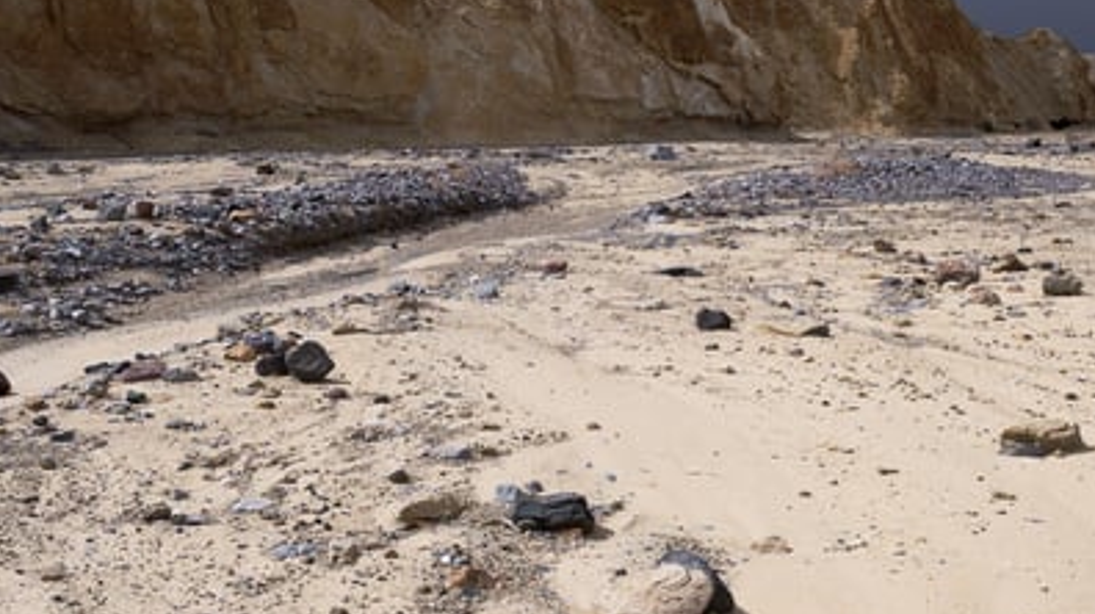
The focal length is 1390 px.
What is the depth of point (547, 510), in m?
4.316
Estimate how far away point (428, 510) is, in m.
4.379
